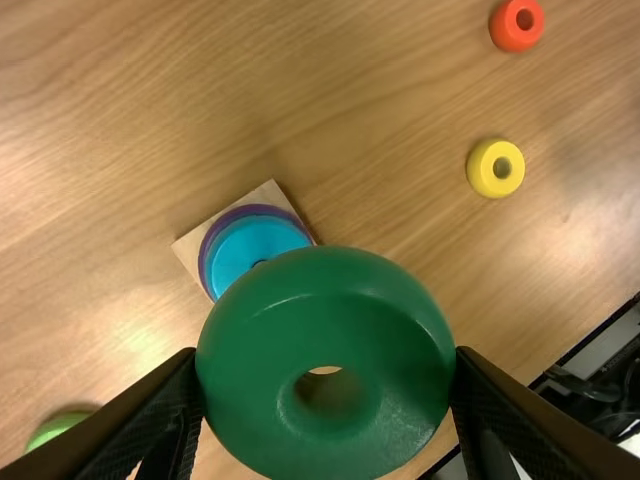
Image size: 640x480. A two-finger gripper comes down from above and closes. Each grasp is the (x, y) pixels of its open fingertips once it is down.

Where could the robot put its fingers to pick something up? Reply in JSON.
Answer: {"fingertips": [[486, 129], [493, 210]]}

